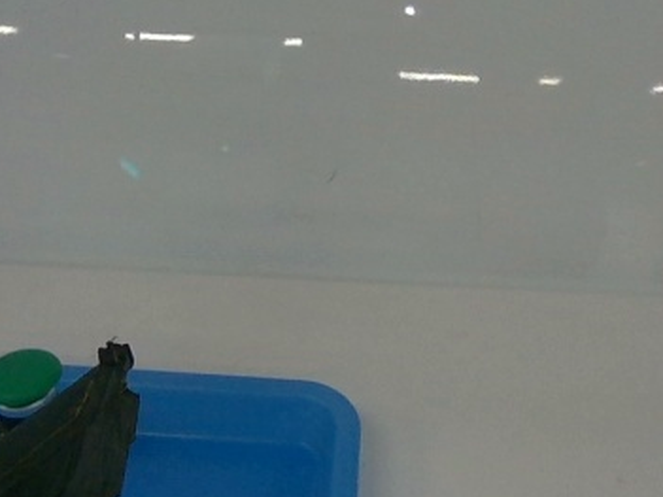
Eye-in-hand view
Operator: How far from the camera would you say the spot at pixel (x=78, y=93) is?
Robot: roughly 587 millimeters
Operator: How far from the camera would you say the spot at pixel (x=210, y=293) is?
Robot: roughly 574 millimeters
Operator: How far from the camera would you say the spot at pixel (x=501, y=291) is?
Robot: roughly 587 millimeters
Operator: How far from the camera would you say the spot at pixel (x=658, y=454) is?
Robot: roughly 450 millimeters
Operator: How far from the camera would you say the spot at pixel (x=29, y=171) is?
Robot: roughly 605 millimeters
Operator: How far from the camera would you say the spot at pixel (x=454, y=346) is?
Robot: roughly 530 millimeters
